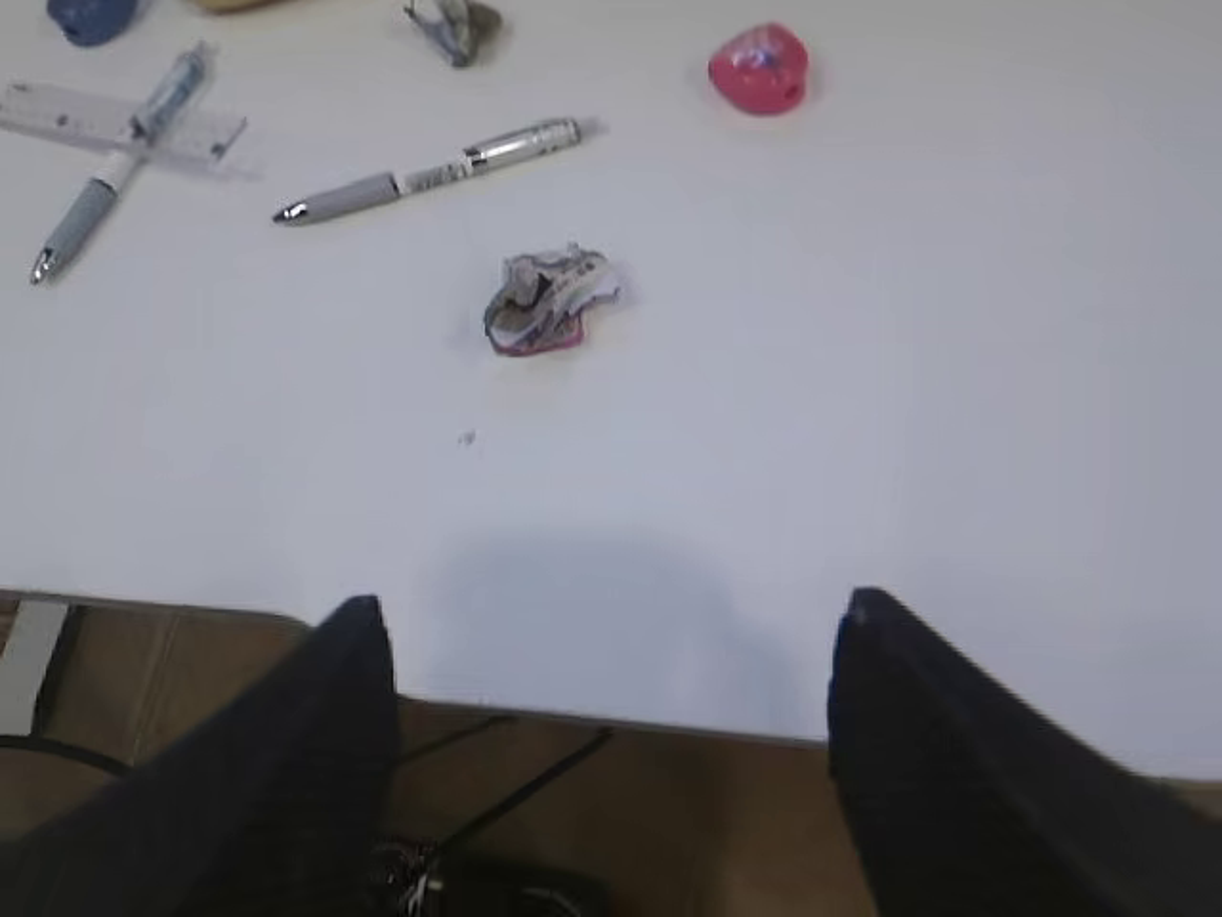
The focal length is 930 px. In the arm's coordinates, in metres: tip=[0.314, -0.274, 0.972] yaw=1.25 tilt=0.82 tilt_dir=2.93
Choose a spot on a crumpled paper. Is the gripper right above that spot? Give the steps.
Crumpled paper: pixel (545, 302)
Going straight down, the gripper lands at: (663, 731)
Error right in the image ≈ -0.040 m
Error up in the image ≈ 0.154 m
Image right, in the arm's axes = (cos(yaw), sin(yaw)) = (cos(1.25), sin(1.25)) = (0.315, 0.949)
Image up, in the arm's axes = (-sin(yaw), cos(yaw)) = (-0.949, 0.315)
Move = error right * image right + error up * image up = -0.040 * (0.315, 0.949) + 0.154 * (-0.949, 0.315) = (-0.159, 0.011) m
New position = tip + move = (0.314, -0.274) + (-0.159, 0.011) = (0.155, -0.263) m
Length of the move = sqrt((-0.159)^2 + 0.011^2) = 0.159 m
Lined up (within 0.02 m)? 0.159 >= 0.02, so no
